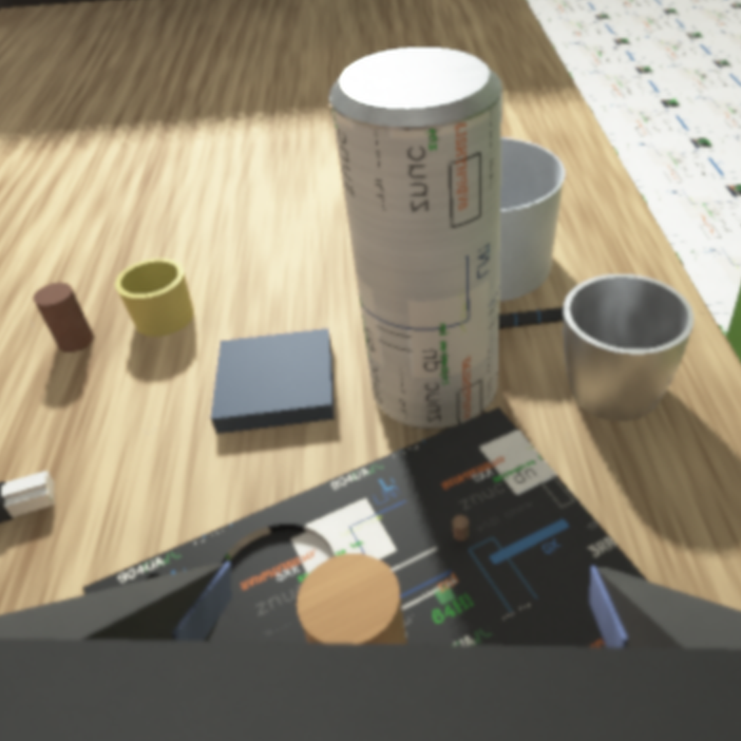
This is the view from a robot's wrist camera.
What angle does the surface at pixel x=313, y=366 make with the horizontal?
0°
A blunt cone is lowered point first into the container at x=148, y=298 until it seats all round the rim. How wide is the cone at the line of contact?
26 millimeters
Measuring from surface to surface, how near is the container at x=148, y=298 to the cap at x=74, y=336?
17 millimeters
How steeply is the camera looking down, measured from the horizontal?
42°
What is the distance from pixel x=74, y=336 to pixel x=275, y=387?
106 millimeters
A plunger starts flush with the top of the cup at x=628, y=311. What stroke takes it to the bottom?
36 millimeters
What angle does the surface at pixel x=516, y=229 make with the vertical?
3°
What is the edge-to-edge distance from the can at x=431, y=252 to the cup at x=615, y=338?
25 millimeters
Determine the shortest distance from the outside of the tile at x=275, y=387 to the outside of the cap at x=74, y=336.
67 millimeters
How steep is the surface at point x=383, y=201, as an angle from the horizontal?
90°
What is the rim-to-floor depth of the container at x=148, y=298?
22 millimeters
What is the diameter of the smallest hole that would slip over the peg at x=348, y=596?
25 millimeters
